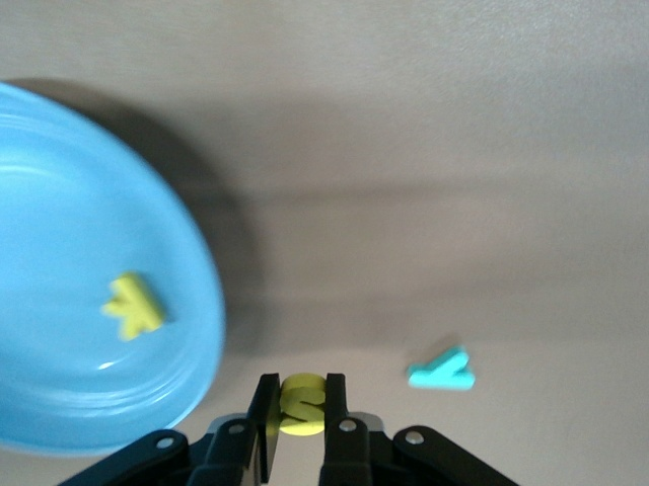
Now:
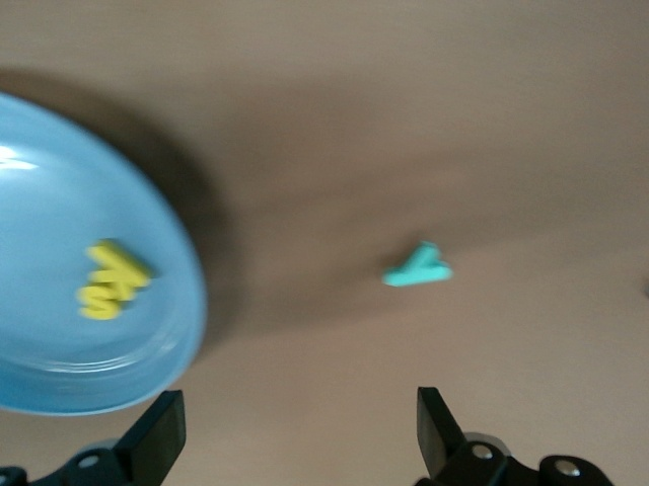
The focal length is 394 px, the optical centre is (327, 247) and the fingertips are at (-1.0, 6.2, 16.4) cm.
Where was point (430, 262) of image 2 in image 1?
[457, 369]
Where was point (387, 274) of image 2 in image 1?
[412, 371]
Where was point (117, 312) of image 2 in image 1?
[121, 349]
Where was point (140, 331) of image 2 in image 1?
[142, 372]
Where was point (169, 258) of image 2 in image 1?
[192, 307]
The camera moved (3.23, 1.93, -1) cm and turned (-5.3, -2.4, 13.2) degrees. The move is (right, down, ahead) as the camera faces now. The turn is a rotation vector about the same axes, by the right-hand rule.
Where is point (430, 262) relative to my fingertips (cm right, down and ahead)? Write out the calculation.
Match in image 1: (457, 369)
Lens distortion: small
With the camera's turn undone = (457, 369) rotated by (5.3, 2.4, -13.2) degrees = (493, 298)
Shift in x = 493 - 430 = 63 px
Pixels from centre = 493 - 327 = 166 px
Depth = (focal length · move right - pixels from centre · move ahead) / shift = (394 · 3.23 - 166 · (-1)) / 63 = (1272.62 - (-166)) / 63 = 1438.62 / 63 = 22.8 cm
Right of the camera = (x - centre x) · depth / focal length = (430 - 327) · 22.8 / 394 = 6.0 cm
Down from the camera = (y - centre y) · depth / focal length = (262 - 247) · 22.8 / 394 = 0.9 cm
From the fingertips = (right, down, depth) - fingertips = (6.0, 0.9, 22.8) - (-1.0, 6.2, 16.4) = (7.0, -5.3, 6.4) cm
Between the fingers? no
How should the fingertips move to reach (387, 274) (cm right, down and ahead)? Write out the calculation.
Match in image 1: (412, 371)
Lens distortion: small
With the camera's turn undone = (412, 371) rotated by (5.3, 2.4, -13.2) degrees = (449, 309)
Shift in x = 449 - 387 = 62 px
Pixels from centre = 449 - 327 = 122 px
Depth = (focal length · move right - pixels from centre · move ahead) / shift = (394 · 3.23 - 122 · (-1)) / 62 = (1272.62 - (-122)) / 62 = 1394.62 / 62 = 22.5 cm
Right of the camera = (x - centre x) · depth / focal length = (387 - 327) · 22.5 / 394 = 3.4 cm
Down from the camera = (y - centre y) · depth / focal length = (274 - 247) · 22.5 / 394 = 1.5 cm
From the fingertips = (right, down, depth) - fingertips = (3.4, 1.5, 22.5) - (-1.0, 6.2, 16.4) = (4.4, -4.7, 6.1) cm
Between the fingers? no
